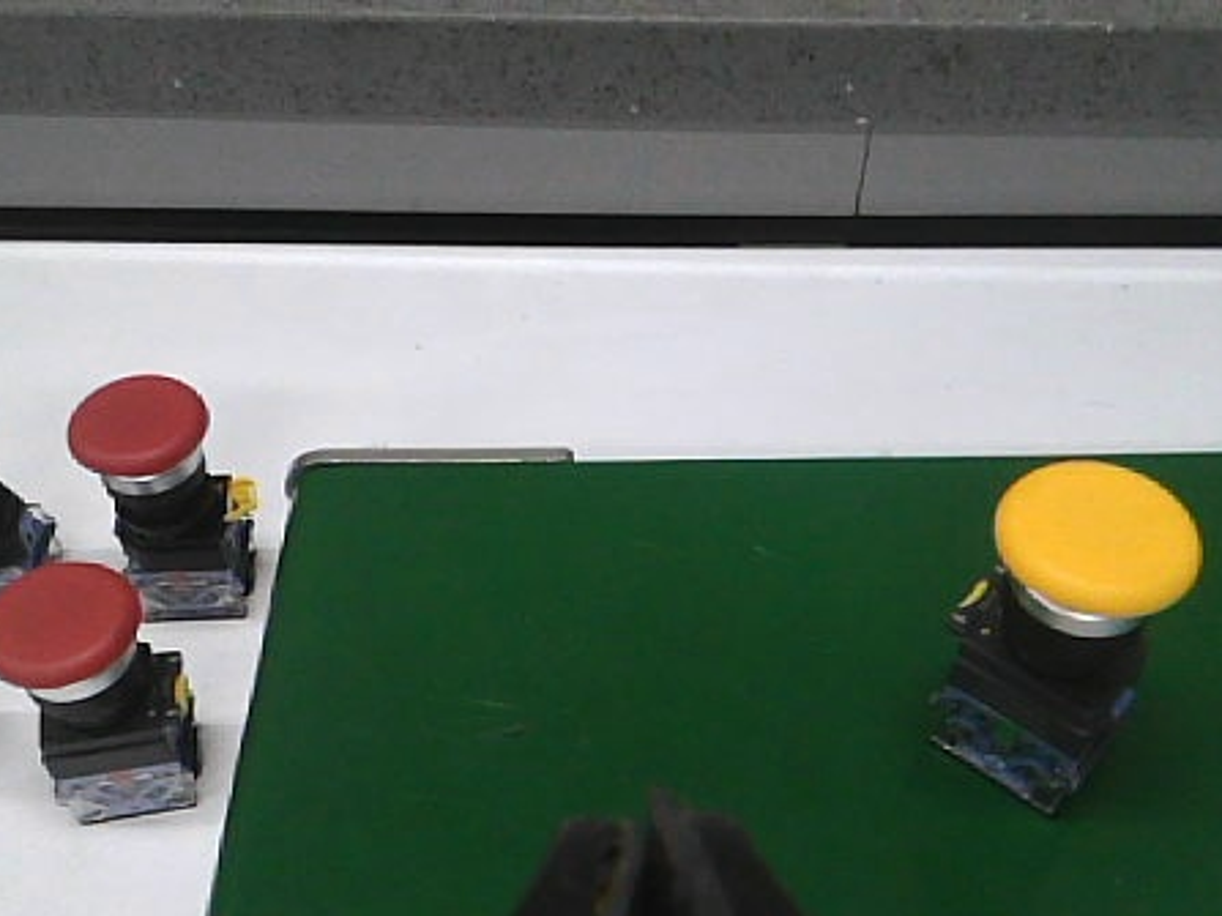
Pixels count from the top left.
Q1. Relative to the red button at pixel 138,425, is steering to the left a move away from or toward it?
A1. toward

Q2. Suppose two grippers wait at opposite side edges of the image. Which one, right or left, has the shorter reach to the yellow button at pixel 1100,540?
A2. right

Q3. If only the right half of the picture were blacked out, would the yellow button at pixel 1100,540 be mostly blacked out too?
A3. yes

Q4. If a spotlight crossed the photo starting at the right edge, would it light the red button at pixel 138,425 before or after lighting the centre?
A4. after

